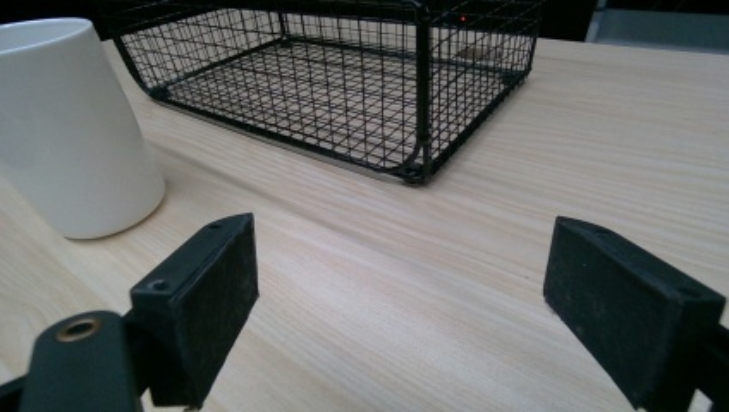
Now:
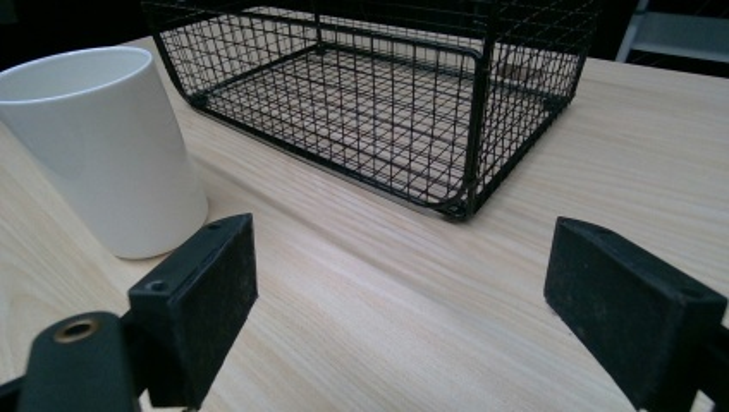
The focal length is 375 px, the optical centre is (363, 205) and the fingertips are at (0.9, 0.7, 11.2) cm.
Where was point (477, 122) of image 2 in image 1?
[424, 86]
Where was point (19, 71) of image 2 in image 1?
out of view
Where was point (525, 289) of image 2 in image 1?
[484, 241]
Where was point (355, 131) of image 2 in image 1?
[311, 114]
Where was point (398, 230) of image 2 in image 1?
[357, 197]
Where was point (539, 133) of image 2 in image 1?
[495, 103]
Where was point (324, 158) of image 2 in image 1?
[284, 136]
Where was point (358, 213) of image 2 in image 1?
[318, 184]
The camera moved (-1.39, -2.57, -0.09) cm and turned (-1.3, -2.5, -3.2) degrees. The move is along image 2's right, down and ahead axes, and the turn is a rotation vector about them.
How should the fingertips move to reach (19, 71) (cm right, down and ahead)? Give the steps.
Match in image 1: out of view, so can't triangulate
Depth ≈ 18.6 cm
Right of the camera = (x − centre x) × depth / focal length = (19 − 363) × 18.6 / 375 = -17.1 cm
Down from the camera = (y − centre y) × depth / focal length = (71 − 205) × 18.6 / 375 = -6.6 cm
Offset = (right, down, depth) − fingertips = (-17.1, -6.6, 18.6) − (0.9, 0.7, 11.2) = (-18.0, -7.3, 7.4) cm
Would the fingertips close on that exact spot? no
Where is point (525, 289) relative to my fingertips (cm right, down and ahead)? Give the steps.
Match in image 1: (484, 241)
Lens distortion: small
With the camera's turn undone = (484, 241) rotated by (1.3, 2.5, 3.2) degrees = (500, 240)
Parallax in y = 240 − 289 = -49 px
Pixels from centre = 240 − 205 = 35 px
Depth = (focal length × move down − pixels from centre × move ahead) / parallax = (375 × (-2.57) − 35 × (-0.09)) / (-49) = (-963.75 − (-3.15)) / (-49) = -960.6 / (-49) = 19.6 cm
Right of the camera = (x − centre x) × depth / focal length = (525 − 363) × 19.6 / 375 = 8.5 cm
Down from the camera = (y − centre y) × depth / focal length = (289 − 205) × 19.6 / 375 = 4.4 cm
Offset = (right, down, depth) − fingertips = (8.5, 4.4, 19.6) − (0.9, 0.7, 11.2) = (7.6, 3.7, 8.4) cm
Would the fingertips close on that exact spot? no
